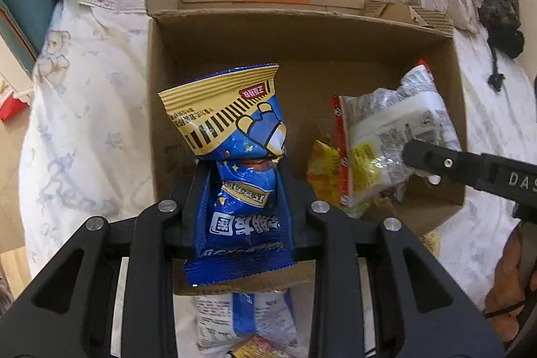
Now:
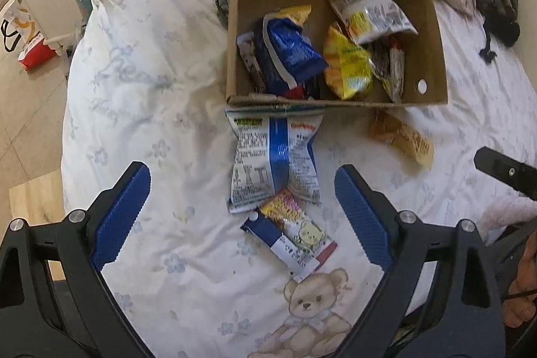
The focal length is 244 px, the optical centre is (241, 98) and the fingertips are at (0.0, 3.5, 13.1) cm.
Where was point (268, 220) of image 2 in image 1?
out of view
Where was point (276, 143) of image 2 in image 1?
[241, 316]
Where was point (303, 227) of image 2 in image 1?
out of view
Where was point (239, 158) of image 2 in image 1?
[201, 321]
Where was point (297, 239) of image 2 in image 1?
out of view
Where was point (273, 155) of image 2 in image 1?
[237, 325]
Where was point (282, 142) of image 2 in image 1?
[248, 314]
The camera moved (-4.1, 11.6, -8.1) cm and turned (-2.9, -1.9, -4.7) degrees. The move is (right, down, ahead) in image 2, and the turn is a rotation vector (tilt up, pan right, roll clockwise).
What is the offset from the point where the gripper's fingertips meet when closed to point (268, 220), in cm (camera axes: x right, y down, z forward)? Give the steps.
Match in image 1: out of view, so can't triangulate
Estimated depth ≈ 21.2 cm
Right of the camera ≈ 2.6 cm
Down from the camera ≈ 11.7 cm
From the fingertips = (right, down, depth) − fingertips = (2.6, 11.7, 21.2) − (0.0, 3.5, 13.1) = (2.6, 8.2, 8.1) cm
Would closing now pinch that exact spot? no
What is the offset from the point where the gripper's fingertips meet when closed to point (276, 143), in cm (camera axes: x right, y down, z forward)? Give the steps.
Match in image 1: (241, 316)
Lens distortion: too large to triangulate
Estimated depth ≈ 21.9 cm
Right of the camera = (x − centre x) × depth / focal length = (276 − 241) × 21.9 / 244 = 3.1 cm
Down from the camera = (y − centre y) × depth / focal length = (143 − 98) × 21.9 / 244 = 4.0 cm
From the fingertips = (right, down, depth) − fingertips = (3.1, 4.0, 21.9) − (0.0, 3.5, 13.1) = (3.1, 0.5, 8.8) cm
Would closing now pinch that exact spot? no
